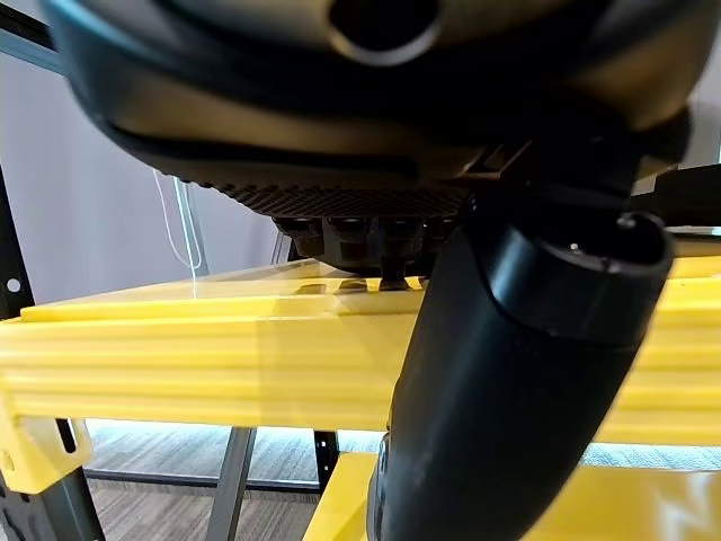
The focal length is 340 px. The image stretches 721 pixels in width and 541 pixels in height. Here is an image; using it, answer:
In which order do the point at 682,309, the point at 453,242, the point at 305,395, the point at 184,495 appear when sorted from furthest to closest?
1. the point at 184,495
2. the point at 305,395
3. the point at 682,309
4. the point at 453,242

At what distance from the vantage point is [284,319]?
0.14m

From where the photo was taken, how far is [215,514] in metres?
0.48

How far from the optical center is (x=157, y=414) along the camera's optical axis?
167mm

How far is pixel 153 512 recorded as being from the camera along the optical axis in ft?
3.21

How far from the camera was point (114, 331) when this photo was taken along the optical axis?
159mm

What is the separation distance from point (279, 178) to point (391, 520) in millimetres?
81

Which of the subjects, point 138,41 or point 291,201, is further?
point 291,201

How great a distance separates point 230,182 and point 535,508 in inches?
3.28

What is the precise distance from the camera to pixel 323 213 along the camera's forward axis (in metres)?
0.09

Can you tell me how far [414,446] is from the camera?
2.78 inches

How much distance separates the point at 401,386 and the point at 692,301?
9.8cm

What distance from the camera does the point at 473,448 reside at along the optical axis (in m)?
0.06

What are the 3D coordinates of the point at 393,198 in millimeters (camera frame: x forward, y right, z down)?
(74, 4, -19)

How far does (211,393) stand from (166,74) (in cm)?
14.5

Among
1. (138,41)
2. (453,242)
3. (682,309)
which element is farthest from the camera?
(682,309)

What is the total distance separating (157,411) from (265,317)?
82 mm

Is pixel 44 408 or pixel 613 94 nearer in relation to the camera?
pixel 613 94

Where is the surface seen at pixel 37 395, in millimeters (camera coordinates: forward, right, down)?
(182, -184, 60)

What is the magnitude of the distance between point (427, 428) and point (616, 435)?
0.310 feet

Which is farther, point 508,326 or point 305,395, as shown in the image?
point 305,395

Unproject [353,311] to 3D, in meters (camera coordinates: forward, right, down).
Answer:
(0.129, -0.009, 0.010)

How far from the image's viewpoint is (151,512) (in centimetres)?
97.8
